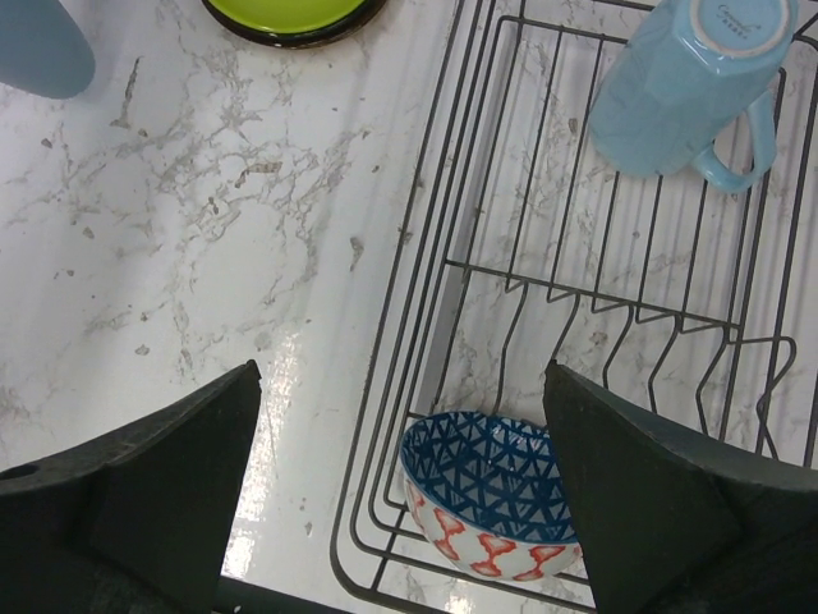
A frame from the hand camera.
**Question:** Tool tip moves 24 cm along its heading. Still short of the light blue handled mug afterwards?
A. Yes
B. No
**Answer:** B. No

**Question:** Would you say the light blue handled mug is left or right of the gripper?
A. right
B. left
**Answer:** A. right

**Question:** How far does the TCP still need to travel forward to reach the level of the round patterned bowl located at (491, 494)?
A. 3 cm
B. 1 cm
C. 2 cm
**Answer:** A. 3 cm

**Question:** What's the sideways correction so the jaws line up with the round patterned bowl?
A. right by 6 cm
B. left by 6 cm
**Answer:** A. right by 6 cm

